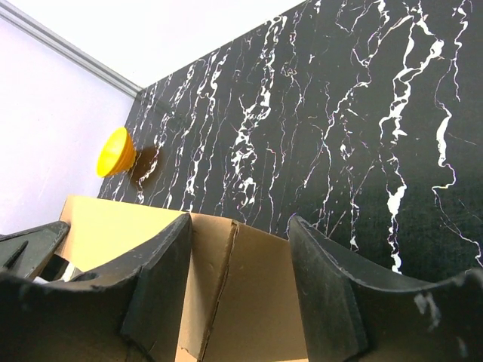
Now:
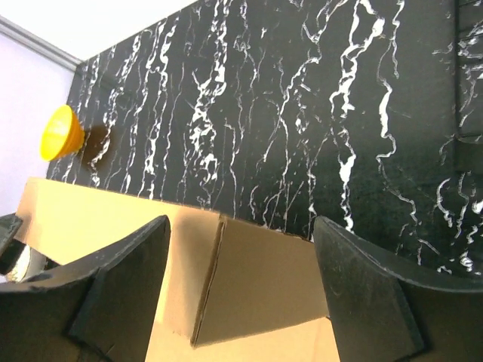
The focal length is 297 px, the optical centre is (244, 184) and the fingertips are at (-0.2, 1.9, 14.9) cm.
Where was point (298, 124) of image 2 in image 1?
[343, 150]
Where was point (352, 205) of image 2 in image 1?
[401, 241]
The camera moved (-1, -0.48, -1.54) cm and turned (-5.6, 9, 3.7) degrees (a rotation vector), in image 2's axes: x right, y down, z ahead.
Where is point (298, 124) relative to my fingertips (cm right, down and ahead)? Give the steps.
In image 1: (343, 150)
Lens distortion: small
With the camera's turn undone = (343, 150) rotated by (5.6, -9, -3.7) degrees = (291, 117)
Shift in x = 291 - 298 = -7 px, too small to triangulate
Depth ≈ 34.3 cm
Right of the camera = (x - centre x) × depth / focal length = (298 - 244) × 34.3 / 297 = 6.2 cm
Down from the camera = (y - centre y) × depth / focal length = (124 - 184) × 34.3 / 297 = -6.9 cm
From the fingertips = (right, down, depth) - fingertips = (6.2, -6.9, 34.3) - (-0.2, 1.9, 14.9) = (6.4, -8.8, 19.4) cm
Between the fingers? no
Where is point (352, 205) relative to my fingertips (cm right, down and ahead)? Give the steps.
In image 1: (401, 241)
Lens distortion: small
With the camera's turn undone = (401, 241) rotated by (5.6, -9, -3.7) degrees = (346, 201)
Shift in x = 346 - 352 = -6 px, too small to triangulate
Depth ≈ 28.5 cm
Right of the camera ≈ 10.5 cm
Down from the camera ≈ 2.1 cm
From the fingertips = (right, down, depth) - fingertips = (10.5, 2.1, 28.5) - (-0.2, 1.9, 14.9) = (10.7, 0.2, 13.6) cm
Between the fingers? no
